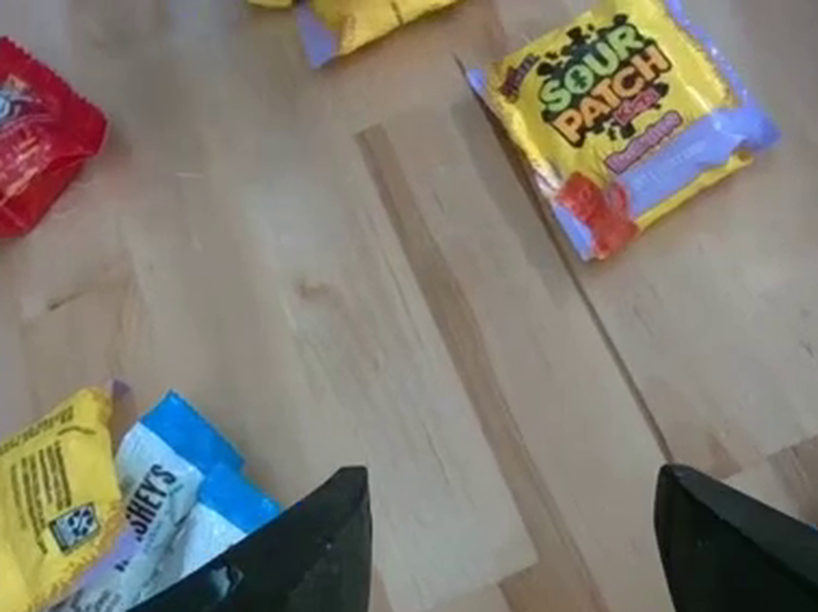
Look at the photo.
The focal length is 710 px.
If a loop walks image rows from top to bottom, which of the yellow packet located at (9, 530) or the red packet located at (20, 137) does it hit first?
the red packet
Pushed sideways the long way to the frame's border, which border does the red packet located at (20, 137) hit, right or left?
right
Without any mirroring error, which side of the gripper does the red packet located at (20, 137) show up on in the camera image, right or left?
left
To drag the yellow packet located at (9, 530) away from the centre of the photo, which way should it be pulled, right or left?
left
